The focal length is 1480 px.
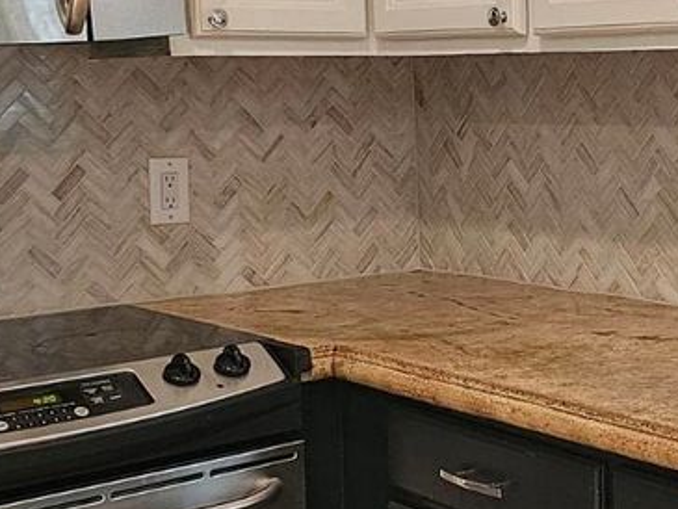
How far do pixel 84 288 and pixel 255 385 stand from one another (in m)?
0.62

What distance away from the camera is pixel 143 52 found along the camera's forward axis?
2453mm

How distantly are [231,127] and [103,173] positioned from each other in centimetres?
25

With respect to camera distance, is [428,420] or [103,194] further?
[103,194]

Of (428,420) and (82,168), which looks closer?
(428,420)

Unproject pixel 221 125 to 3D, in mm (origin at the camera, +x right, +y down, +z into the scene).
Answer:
(-206, -235, 2755)

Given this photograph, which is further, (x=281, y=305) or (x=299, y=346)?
(x=281, y=305)

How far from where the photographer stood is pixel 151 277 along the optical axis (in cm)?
272

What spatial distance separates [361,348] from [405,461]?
0.18 meters

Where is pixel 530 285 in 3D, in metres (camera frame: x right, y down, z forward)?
(0.36, 0.06, 2.74)

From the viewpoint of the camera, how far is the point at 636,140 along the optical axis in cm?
250

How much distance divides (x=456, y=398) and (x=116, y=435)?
44cm

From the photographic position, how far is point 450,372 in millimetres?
1977

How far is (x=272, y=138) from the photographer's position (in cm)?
281

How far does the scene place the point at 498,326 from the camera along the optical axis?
2311 mm

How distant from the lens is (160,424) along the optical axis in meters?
2.04

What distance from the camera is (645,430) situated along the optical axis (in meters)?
1.64

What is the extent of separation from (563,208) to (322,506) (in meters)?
0.77

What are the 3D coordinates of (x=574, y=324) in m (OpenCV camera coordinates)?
(0.37, 0.11, 2.30)

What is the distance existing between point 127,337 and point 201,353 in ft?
0.78

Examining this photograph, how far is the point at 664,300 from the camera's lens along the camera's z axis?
2462mm
